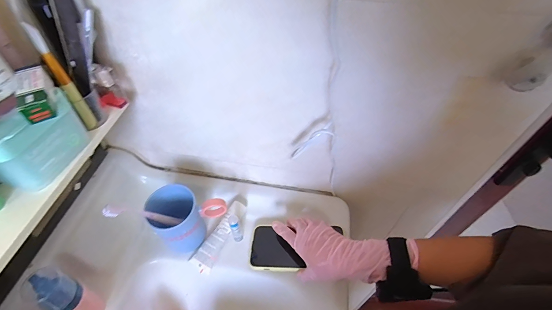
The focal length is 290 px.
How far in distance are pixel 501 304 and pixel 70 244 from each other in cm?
55.1

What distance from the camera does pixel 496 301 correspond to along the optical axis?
0.253m

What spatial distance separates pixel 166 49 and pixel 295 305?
0.426 m

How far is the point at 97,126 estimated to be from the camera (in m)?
0.385

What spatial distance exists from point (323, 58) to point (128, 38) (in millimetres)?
253

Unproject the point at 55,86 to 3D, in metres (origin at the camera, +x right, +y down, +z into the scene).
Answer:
(-0.239, -0.074, 0.315)

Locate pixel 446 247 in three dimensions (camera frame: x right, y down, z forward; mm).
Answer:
(211, 115, 361)

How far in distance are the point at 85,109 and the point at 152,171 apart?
228 mm

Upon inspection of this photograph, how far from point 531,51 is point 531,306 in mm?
246

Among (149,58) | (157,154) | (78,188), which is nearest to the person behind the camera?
(149,58)

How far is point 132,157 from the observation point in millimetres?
565

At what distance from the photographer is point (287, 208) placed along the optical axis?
0.557 metres

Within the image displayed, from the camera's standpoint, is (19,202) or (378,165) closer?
(19,202)

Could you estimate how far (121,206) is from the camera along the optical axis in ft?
1.721

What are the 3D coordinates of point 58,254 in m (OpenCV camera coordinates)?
(-0.327, 0.149, 0.437)

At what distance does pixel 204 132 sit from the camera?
1.609ft

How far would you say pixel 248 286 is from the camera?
499mm

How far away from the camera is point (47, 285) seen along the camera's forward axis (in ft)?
1.157

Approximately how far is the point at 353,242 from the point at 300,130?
18.1 centimetres

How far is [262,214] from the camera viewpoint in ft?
1.809

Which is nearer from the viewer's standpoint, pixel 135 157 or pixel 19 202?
pixel 19 202

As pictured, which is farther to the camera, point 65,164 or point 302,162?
point 302,162

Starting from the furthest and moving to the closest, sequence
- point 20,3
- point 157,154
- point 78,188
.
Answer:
point 157,154 > point 78,188 > point 20,3
